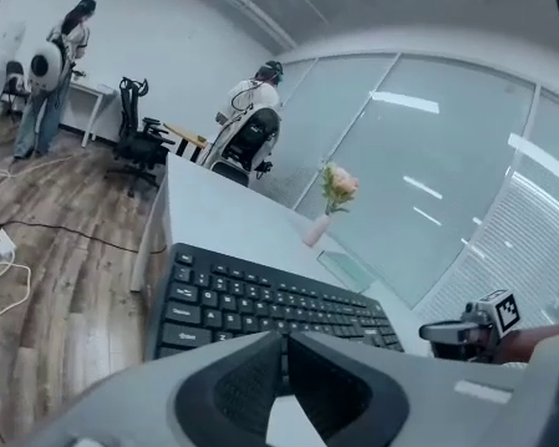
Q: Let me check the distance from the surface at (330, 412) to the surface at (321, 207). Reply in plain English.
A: A straight line from the surface at (330, 412) to the surface at (321, 207) would be 136.6 centimeters long.
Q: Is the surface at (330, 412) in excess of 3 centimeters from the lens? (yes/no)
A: Yes
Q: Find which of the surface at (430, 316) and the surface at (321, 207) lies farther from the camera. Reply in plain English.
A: In terms of distance to the camera, between the surface at (430, 316) and the surface at (321, 207) the larger belongs to the surface at (321, 207).
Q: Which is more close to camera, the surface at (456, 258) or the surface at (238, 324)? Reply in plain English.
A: The surface at (456, 258) and the surface at (238, 324) differ in depth, and the closer of them is the surface at (238, 324).
